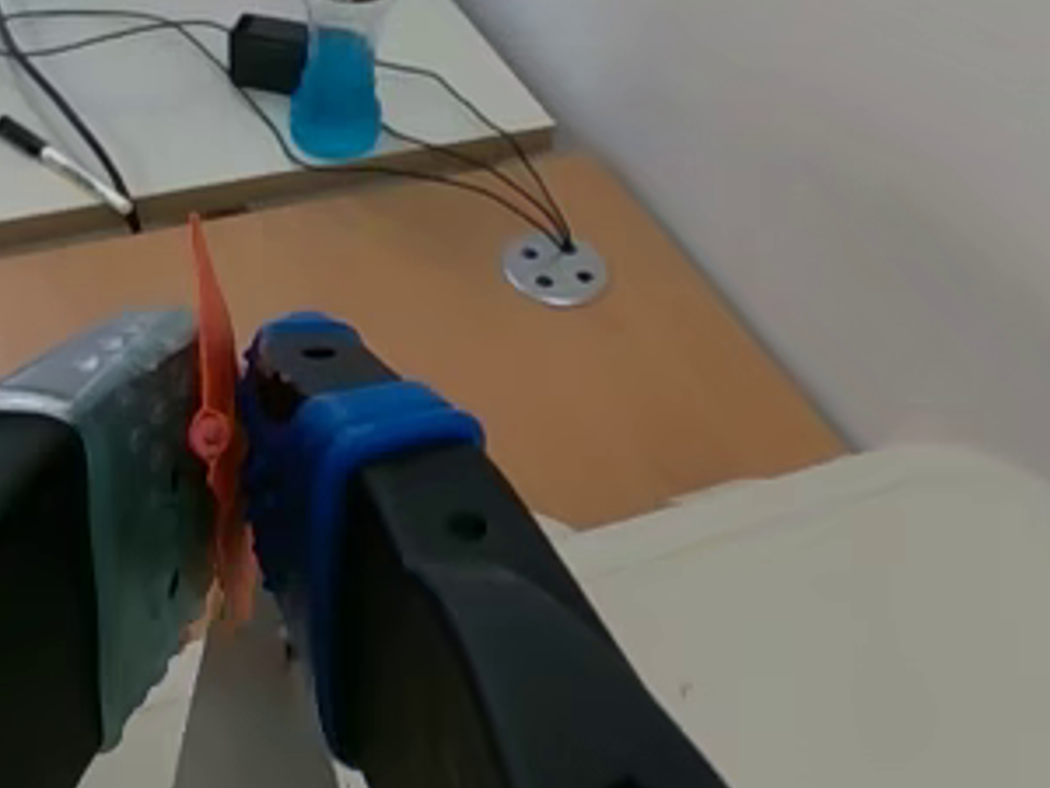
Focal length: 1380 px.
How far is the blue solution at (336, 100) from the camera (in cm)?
99.8
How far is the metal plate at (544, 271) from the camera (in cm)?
97.4
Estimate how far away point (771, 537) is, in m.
0.52
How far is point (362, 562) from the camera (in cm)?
10.0
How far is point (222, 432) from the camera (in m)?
0.12
